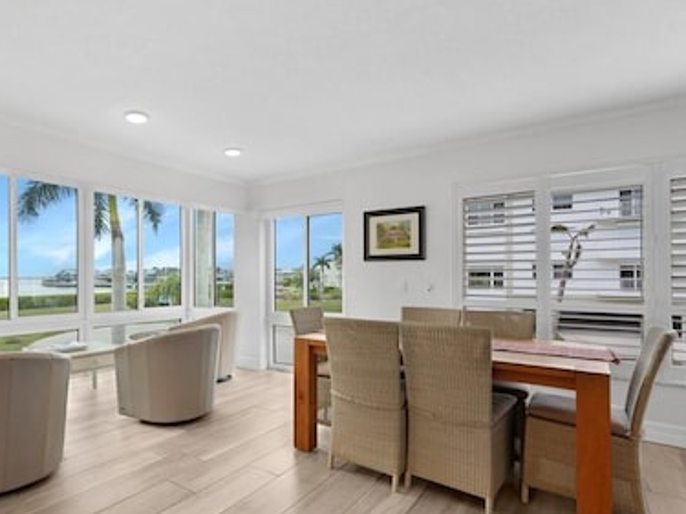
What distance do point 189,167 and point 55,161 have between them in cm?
153

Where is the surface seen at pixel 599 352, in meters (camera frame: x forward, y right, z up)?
(2.92, 1.46, -0.58)

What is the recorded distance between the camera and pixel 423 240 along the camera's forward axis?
4.69 meters

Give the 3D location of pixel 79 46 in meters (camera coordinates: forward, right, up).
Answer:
(2.32, -1.55, 1.23)

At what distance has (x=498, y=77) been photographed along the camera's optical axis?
324cm

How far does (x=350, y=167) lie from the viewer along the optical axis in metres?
5.15

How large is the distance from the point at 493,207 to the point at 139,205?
3682mm

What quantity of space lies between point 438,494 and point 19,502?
224 centimetres

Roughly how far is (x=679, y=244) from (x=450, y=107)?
6.37ft

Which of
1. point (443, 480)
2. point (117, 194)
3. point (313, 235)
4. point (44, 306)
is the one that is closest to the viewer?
point (443, 480)

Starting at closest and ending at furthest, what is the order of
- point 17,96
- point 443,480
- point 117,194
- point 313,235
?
1. point 443,480
2. point 17,96
3. point 117,194
4. point 313,235

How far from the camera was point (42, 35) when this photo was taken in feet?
7.14

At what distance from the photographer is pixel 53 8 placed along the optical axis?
1971 millimetres

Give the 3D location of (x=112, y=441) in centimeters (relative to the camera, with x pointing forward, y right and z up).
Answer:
(270, -164, -131)

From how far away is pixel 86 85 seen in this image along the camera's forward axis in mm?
2785

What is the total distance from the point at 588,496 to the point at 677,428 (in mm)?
2034

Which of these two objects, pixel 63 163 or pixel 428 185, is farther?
pixel 428 185

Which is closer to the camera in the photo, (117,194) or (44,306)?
(44,306)

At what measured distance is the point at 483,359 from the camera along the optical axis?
2.24m

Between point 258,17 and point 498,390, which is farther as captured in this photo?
point 498,390

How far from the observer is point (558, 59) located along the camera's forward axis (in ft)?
10.00

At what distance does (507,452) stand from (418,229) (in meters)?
2.53

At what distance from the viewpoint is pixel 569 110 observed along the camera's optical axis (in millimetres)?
3943
